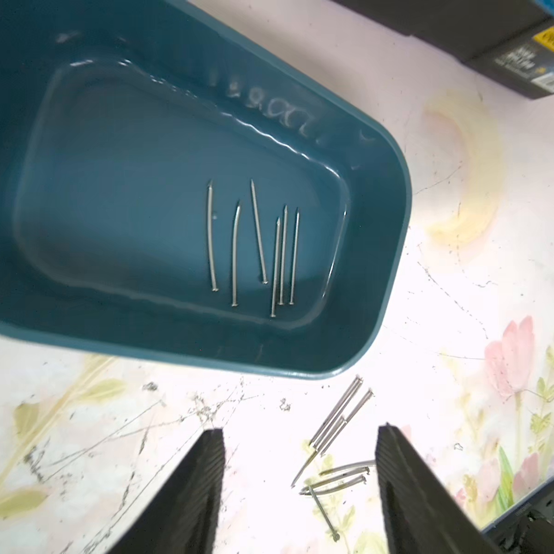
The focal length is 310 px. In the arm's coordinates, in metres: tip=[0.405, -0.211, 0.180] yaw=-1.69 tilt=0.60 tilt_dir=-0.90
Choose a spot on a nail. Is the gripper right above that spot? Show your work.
Nail: pixel (252, 179)
Going straight down, the gripper lands at: (232, 357)
Offset right in the image ~ 0.031 m
Offset up in the image ~ 0.108 m
Image right, in the arm's axes = (cos(yaw), sin(yaw)) = (cos(-1.69), sin(-1.69)) = (-0.119, -0.993)
Image up, in the arm's axes = (-sin(yaw), cos(yaw)) = (0.993, -0.119)
Move = offset right * image right + offset up * image up = 0.031 * (-0.119, -0.993) + 0.108 * (0.993, -0.119) = (0.104, -0.044) m
Goal = tip + move = (0.405, -0.211) + (0.104, -0.044) = (0.509, -0.255) m
Distance to move = sqrt(0.104**2 + (-0.044)**2) = 0.113 m
Lined up (within 0.02 m)? 0.113 >= 0.02, so no
